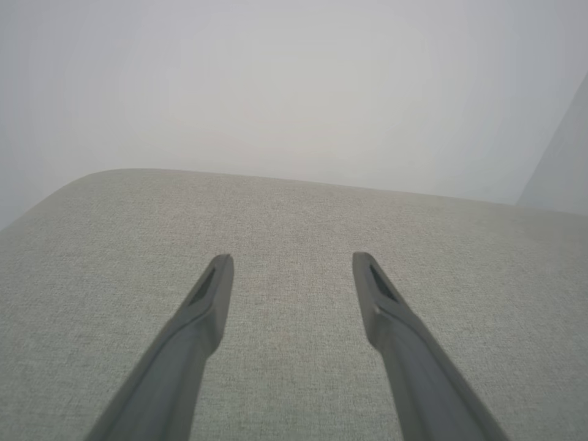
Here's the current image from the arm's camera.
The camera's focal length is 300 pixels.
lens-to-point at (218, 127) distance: 26 inches
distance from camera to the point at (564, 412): 9 inches
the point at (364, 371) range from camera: 9 inches
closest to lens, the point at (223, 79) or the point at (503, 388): the point at (503, 388)
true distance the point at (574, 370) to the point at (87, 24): 34 inches
